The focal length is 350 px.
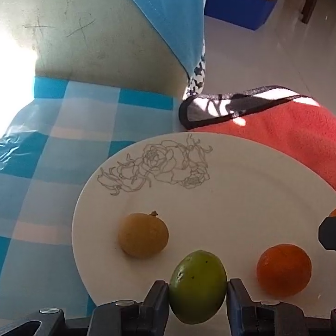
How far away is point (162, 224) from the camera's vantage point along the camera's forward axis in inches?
8.15

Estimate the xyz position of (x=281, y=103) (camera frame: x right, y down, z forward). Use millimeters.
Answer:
(113, -68, 333)

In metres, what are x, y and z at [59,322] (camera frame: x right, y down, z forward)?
(-0.032, 0.043, 0.088)

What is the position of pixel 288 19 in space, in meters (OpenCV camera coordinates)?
(0.749, -0.982, 2.003)

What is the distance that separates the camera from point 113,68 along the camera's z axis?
1.176 ft

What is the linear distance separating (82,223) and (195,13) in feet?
0.778

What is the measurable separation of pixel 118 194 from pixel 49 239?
5.7cm

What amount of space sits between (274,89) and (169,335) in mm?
279

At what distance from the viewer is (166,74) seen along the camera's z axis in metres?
0.365

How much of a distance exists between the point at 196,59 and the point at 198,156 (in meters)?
0.145

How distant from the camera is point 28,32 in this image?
1.079 feet

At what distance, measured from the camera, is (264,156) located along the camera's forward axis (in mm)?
292

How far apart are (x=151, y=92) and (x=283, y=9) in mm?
2235

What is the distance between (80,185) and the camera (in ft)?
0.846

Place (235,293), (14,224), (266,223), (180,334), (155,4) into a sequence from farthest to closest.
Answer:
(155,4) → (266,223) → (14,224) → (180,334) → (235,293)

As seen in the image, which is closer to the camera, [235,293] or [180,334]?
[235,293]

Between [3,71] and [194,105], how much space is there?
0.724 ft

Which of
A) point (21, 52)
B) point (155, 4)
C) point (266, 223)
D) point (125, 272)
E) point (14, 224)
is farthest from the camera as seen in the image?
point (21, 52)

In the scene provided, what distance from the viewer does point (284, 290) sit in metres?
0.187

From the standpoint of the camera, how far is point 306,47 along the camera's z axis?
1.649 m

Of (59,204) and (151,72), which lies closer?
(59,204)

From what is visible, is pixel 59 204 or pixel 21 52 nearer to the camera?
pixel 59 204

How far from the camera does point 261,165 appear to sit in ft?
0.939
